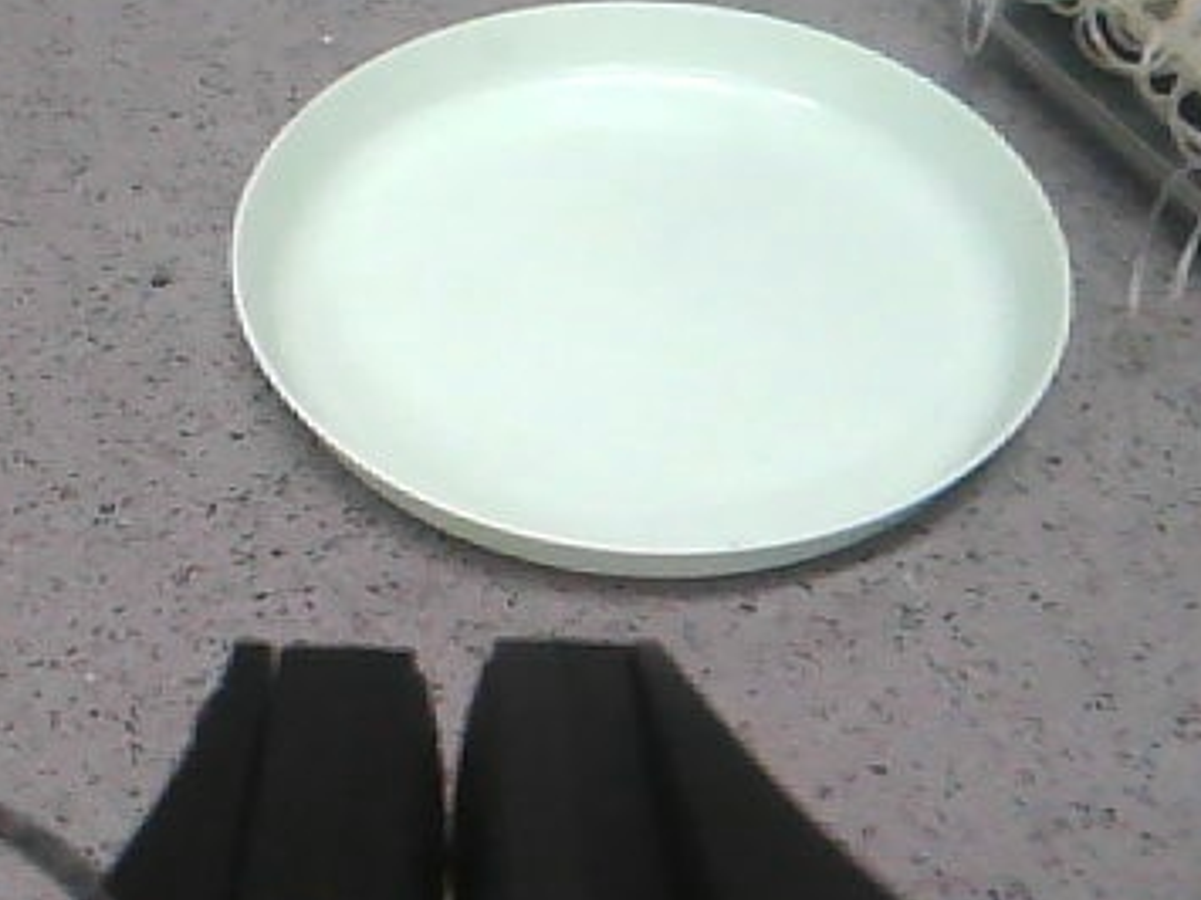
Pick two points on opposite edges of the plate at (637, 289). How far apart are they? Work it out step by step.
Physical span ≈ 18.2 cm
Edge pixels: (235, 290), (1067, 290)
Apparent span = 1067 - 235 = 832 px
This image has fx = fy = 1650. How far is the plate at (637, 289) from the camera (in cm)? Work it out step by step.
Depth = focal length * physical span / apparent span = 1650 * 18.2 / 832 = 36.1 cm
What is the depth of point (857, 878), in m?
0.084
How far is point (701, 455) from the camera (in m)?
0.350
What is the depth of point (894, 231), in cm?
40.0
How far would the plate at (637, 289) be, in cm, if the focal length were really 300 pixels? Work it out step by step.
Depth = focal length * physical span / apparent span = 300 * 18.2 / 832 = 6.6 cm
